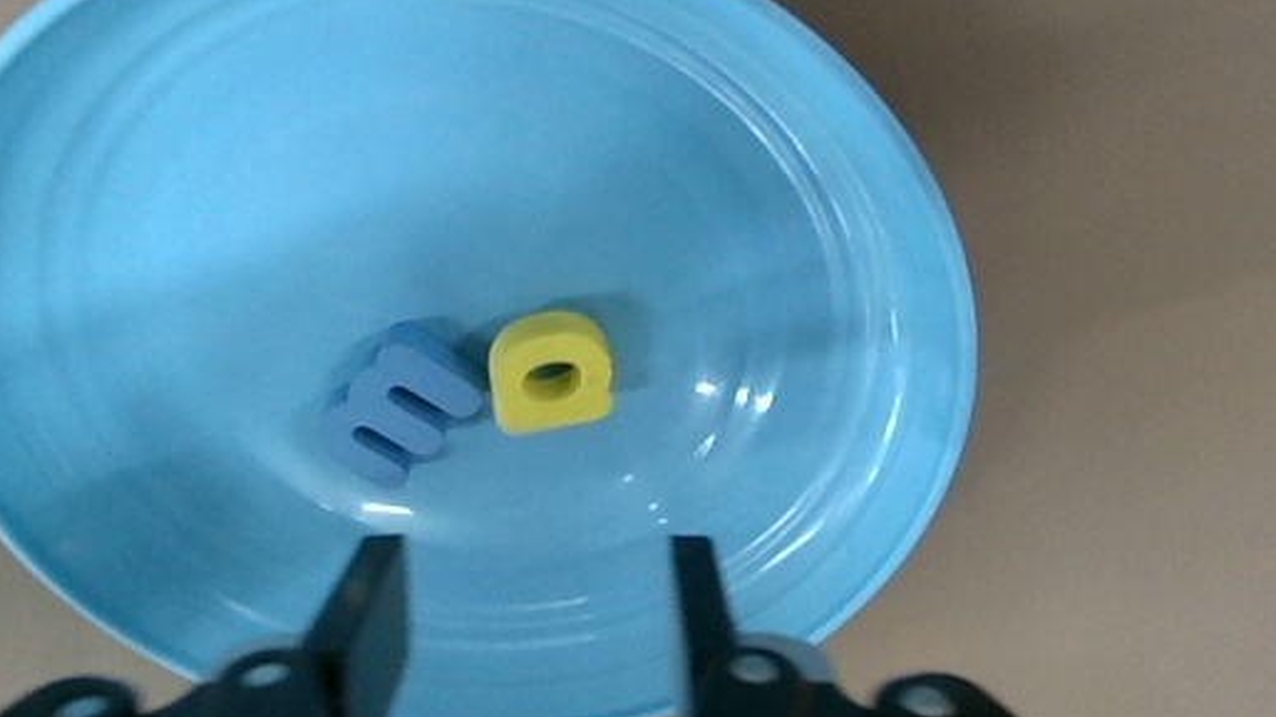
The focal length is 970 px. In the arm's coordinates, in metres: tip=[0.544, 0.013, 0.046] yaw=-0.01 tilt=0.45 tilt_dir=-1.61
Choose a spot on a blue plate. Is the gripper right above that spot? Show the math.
Blue plate: at (95, 140)
Going straight down, the gripper lands at: (547, 420)
Gap right in the picture ≈ -0.077 m
Gap up in the picture ≈ 0.066 m
Picture right, in the arm's axes = (cos(yaw), sin(yaw)) = (cos(-0.01), sin(-0.01)) = (1.000, -0.010)
Picture up, in the arm's axes = (-sin(yaw), cos(yaw)) = (0.010, 1.000)
Move = gap right × picture right + gap up × picture up = -0.077 × (1.000, -0.010) + 0.066 × (0.010, 1.000) = (-0.076, 0.067) m
New position = tip + move = (0.544, 0.013) + (-0.076, 0.067) = (0.468, 0.080) m
Length of the move = √((-0.076)² + 0.067²) = 0.101 m
Lined up (within 0.02 m)? 0.101 ≥ 0.02, so no
